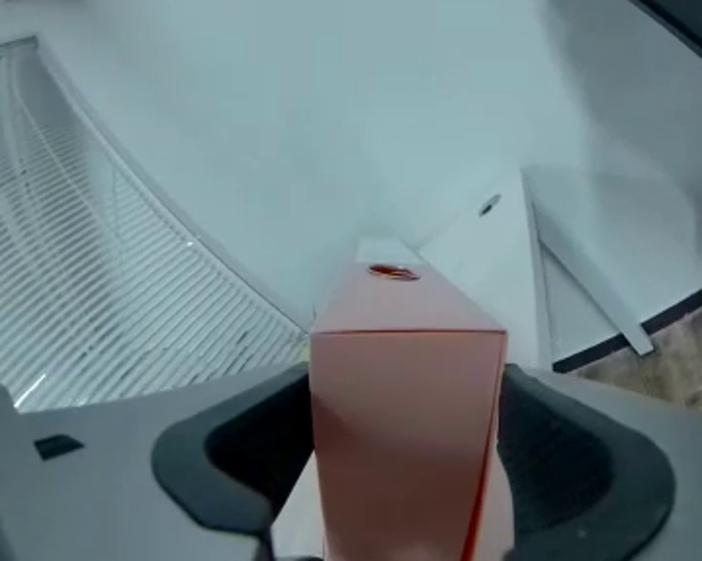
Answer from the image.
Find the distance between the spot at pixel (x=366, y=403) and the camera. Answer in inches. 3.9 in
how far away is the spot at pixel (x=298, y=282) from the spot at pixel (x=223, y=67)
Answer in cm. 68.0 cm
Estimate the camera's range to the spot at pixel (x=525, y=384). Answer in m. 0.084 m
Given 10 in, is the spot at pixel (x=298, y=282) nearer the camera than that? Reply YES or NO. NO
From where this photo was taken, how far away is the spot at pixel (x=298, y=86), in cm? 67.4 cm
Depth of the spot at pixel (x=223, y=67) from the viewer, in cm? 72.3 cm
